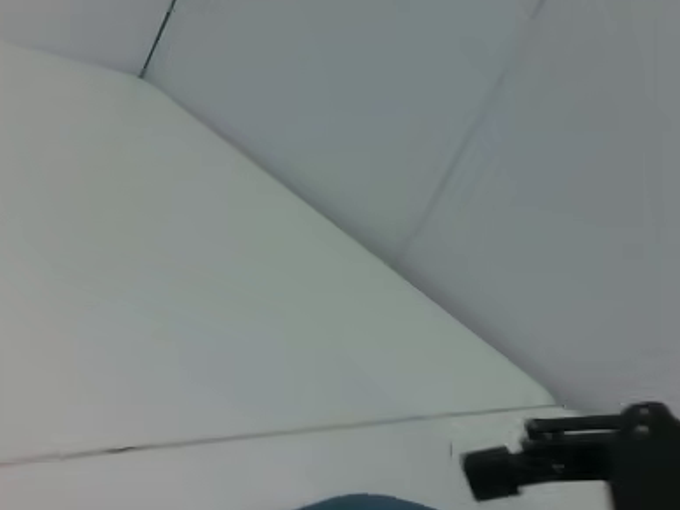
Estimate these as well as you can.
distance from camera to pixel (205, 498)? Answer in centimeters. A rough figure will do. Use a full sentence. Seen from the camera, pixel (205, 498) lies at a depth of 48 cm.
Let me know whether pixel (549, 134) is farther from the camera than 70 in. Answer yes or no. no
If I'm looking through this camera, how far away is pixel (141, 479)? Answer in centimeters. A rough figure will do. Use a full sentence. The distance between the lens and pixel (141, 479) is 47 cm.
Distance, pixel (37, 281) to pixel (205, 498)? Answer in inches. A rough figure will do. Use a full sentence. The actual distance between pixel (37, 281) and pixel (205, 498) is close to 7 in.
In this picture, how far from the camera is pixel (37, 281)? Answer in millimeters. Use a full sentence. The estimated depth of pixel (37, 281) from the camera is 598 mm.
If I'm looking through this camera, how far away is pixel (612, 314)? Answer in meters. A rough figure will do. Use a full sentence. In this image, the depth of pixel (612, 314) is roughly 0.87 m.
